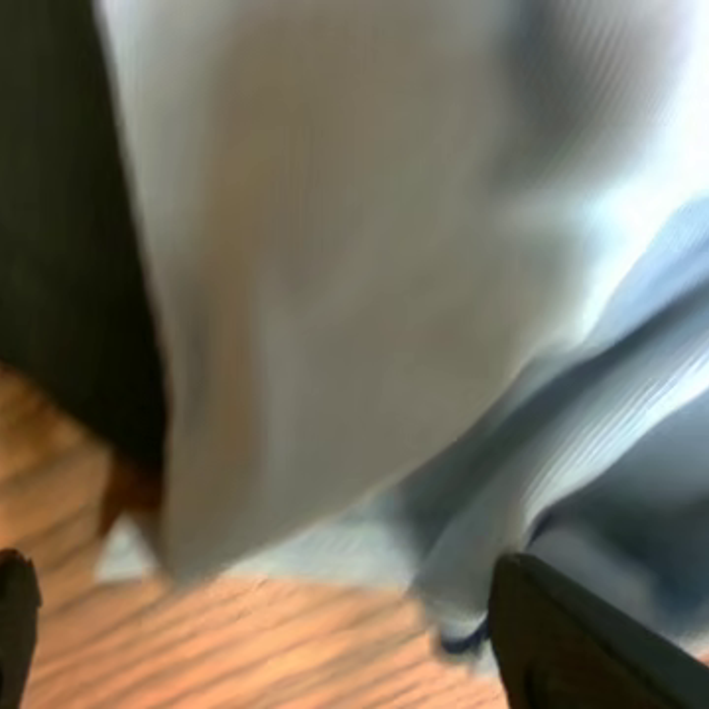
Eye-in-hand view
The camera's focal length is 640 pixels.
(1) By how much should the gripper move forward to bring its tips level with the fabric at pixel (518,215)? Tell me briefly.
Solution: Approx. 17 mm.
(2) Up or down, in the image from the gripper's camera, to point the fingers at the fabric at pixel (518,215)? Tell me briefly.
Solution: Go up to aim at the fabric at pixel (518,215).
(3) sideways offset the fabric at pixel (518,215) vs gripper
Tell me briefly.
Solution: Probably 36 mm right.
